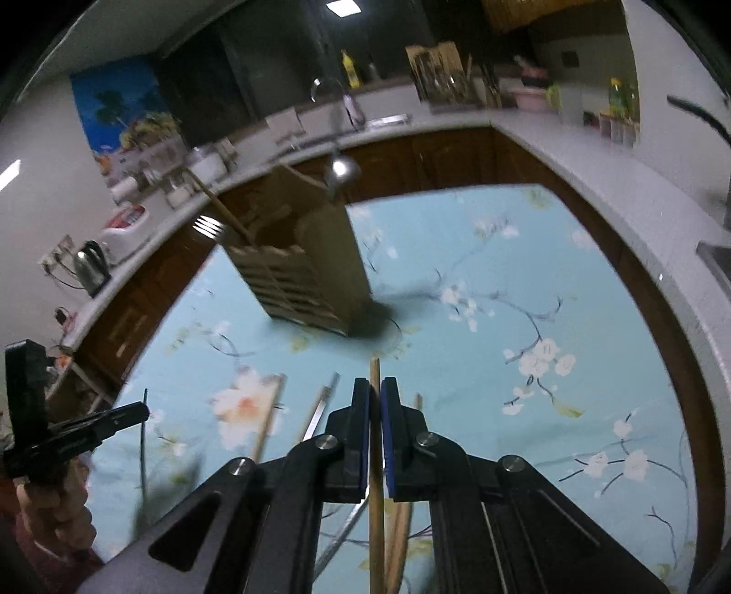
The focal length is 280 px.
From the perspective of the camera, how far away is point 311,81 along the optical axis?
135.5cm

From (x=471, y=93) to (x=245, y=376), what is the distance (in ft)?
5.36

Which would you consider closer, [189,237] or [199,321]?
[199,321]

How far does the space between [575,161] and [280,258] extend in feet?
1.93

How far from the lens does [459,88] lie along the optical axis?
1051mm

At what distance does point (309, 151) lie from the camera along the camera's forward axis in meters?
1.14

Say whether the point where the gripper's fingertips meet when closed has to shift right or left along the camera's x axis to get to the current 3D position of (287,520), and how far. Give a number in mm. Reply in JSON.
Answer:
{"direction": "left", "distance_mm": 18}

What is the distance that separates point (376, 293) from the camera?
348mm

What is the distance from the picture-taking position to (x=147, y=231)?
0.99 m

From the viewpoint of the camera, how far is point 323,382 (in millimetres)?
275

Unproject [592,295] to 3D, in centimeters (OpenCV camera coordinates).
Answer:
(25.1, -2.1, 24.8)

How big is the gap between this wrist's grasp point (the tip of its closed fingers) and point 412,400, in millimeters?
118

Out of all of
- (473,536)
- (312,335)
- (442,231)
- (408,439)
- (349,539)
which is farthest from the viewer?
(442,231)

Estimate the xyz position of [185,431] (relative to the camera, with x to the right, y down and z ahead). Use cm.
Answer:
(-22.8, 14.4, 26.6)

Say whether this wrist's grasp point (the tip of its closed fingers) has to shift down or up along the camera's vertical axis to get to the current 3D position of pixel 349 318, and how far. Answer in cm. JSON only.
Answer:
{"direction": "up", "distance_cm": 3.2}

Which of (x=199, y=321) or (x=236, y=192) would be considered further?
(x=236, y=192)

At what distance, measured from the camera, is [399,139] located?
1.03m

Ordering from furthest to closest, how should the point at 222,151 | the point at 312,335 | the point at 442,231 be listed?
the point at 222,151 → the point at 442,231 → the point at 312,335

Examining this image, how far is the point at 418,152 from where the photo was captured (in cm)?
105.5

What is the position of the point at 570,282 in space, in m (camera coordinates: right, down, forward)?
(0.235, -0.037, 0.270)

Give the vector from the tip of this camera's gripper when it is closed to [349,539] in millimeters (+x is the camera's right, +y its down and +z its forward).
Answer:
(-18, 132, 31)

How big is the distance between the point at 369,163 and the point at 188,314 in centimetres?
100.7

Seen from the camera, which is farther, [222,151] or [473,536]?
[222,151]

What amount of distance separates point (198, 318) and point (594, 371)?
0.56m

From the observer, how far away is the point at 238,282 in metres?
0.48

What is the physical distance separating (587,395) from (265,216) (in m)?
0.39

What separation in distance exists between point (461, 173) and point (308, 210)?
1.06 metres
